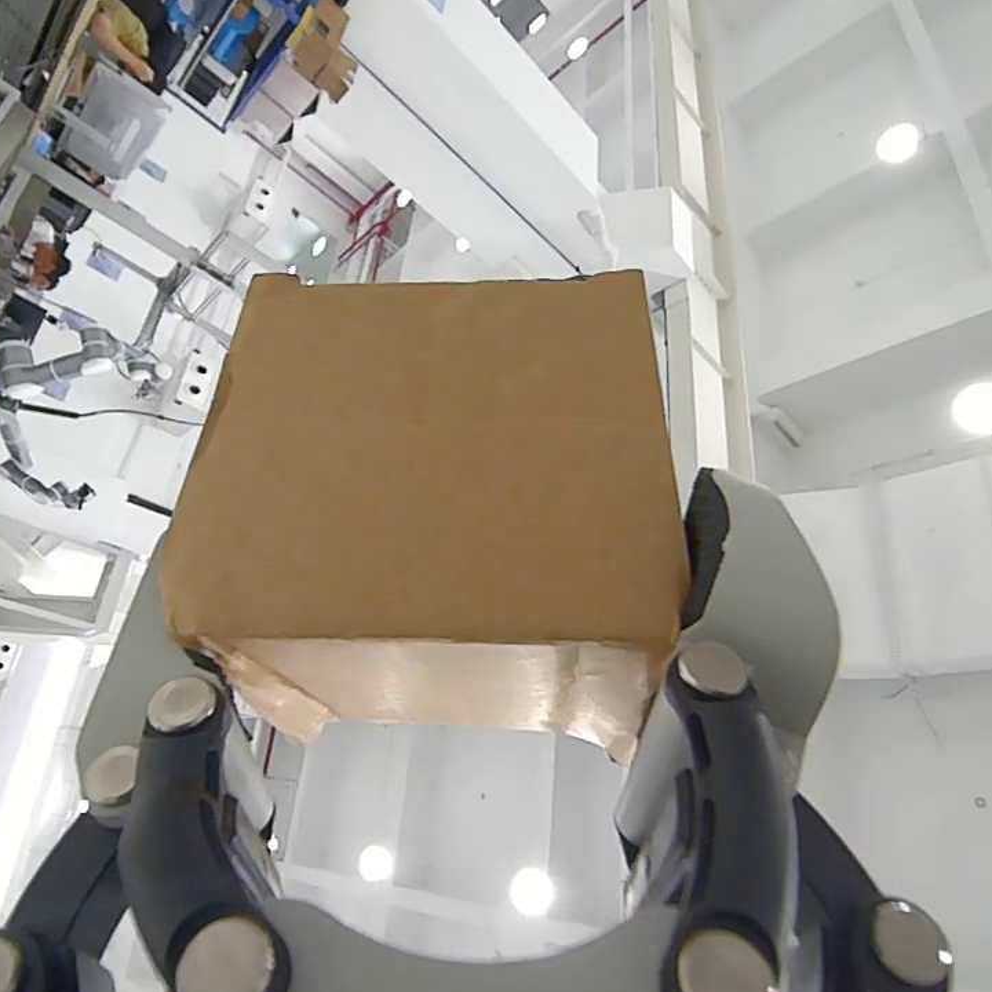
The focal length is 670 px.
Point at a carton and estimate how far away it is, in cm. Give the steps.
Location: (422, 467)
Edges: (184, 486), (682, 520)
Apparent size = sqrt((682 - 184)**2 + (520 - 486)**2) = 499 px
Real size ~ 8.0 cm
Distance = focal length * real size / apparent size = 670 * 8.0 / 499 = 10.7 cm
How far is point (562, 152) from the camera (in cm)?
442.9
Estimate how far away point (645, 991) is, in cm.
6.0
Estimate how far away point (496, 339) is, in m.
0.12
